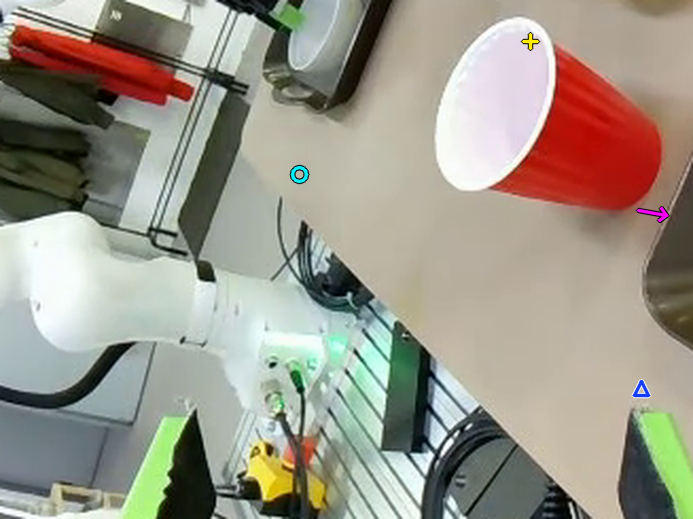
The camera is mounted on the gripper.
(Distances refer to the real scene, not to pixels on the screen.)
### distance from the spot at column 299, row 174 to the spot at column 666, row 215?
0.555 m

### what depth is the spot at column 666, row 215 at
0.374 m

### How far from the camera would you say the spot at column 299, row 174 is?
0.878 m

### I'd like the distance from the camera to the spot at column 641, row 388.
0.395 m

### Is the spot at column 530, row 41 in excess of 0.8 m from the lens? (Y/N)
N

